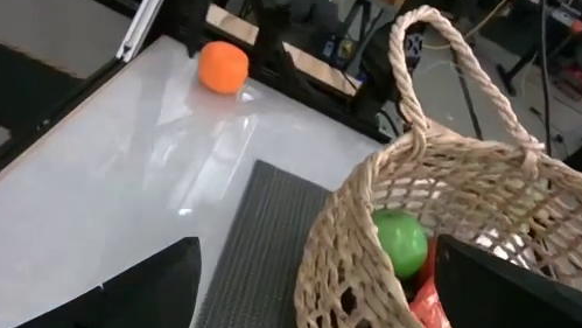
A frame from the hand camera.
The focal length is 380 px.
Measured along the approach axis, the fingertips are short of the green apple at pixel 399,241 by 25.8cm.
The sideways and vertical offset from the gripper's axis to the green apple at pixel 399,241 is 10.6cm to the right and 12.8cm down.
